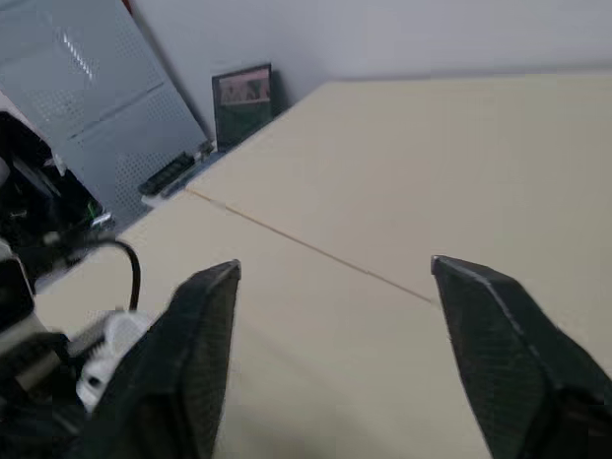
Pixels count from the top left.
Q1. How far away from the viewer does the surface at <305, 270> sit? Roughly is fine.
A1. ~0.38 m

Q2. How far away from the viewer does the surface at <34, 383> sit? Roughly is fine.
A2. ~0.19 m

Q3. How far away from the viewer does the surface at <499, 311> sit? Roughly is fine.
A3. ~0.07 m

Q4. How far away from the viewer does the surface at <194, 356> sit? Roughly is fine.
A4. ~0.06 m

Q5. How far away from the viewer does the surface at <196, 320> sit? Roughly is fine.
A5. ~0.07 m

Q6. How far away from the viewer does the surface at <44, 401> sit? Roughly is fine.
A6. ~0.18 m

